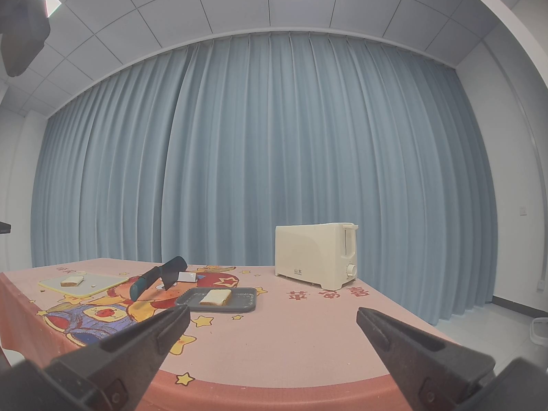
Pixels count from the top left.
Prompt: What would the coordinates of the cream toaster be in the camera's reference frame (x right, y down, z forward), in inches?
Response: (4.3, 3.0, 16.5)

